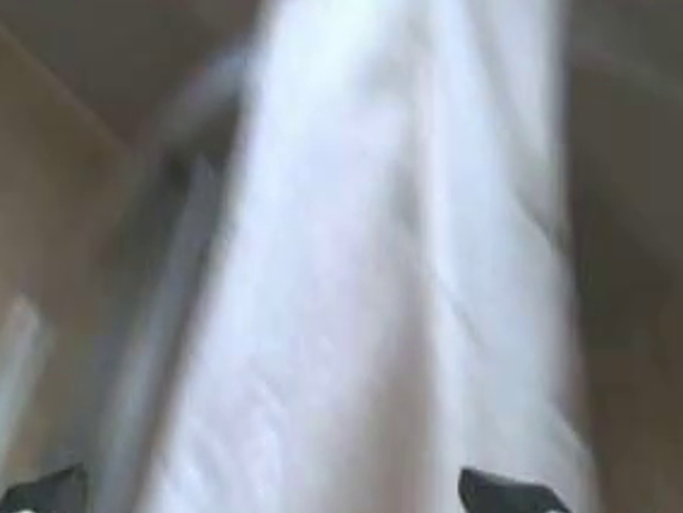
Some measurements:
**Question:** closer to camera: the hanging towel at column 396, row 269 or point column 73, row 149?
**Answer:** The hanging towel at column 396, row 269

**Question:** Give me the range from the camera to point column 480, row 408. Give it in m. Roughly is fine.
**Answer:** 0.45 m

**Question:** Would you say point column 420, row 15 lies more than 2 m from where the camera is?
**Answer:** No

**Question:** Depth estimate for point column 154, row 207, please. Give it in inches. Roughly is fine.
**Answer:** 32 in

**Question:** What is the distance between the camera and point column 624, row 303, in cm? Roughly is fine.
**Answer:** 139 cm

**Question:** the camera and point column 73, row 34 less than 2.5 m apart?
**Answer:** Yes

